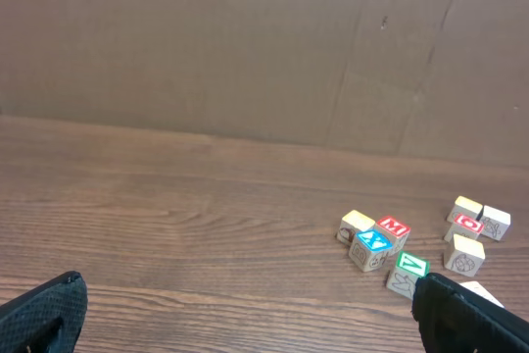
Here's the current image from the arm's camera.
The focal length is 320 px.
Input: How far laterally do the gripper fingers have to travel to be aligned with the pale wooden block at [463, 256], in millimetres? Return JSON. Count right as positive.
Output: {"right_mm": 238}
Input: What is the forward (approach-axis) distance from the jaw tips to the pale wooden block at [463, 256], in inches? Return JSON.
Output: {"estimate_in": 8}
